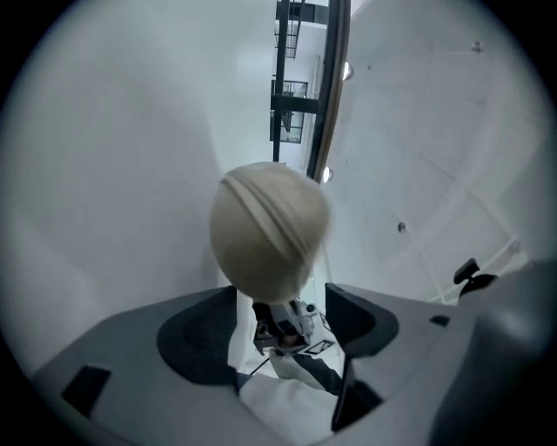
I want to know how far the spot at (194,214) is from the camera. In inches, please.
4.5in
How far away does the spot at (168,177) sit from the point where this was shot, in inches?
3.0in
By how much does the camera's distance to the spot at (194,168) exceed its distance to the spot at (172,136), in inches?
1.3in
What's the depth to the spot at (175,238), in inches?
3.4in
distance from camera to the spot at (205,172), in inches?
5.1in
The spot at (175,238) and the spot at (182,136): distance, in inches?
3.4in
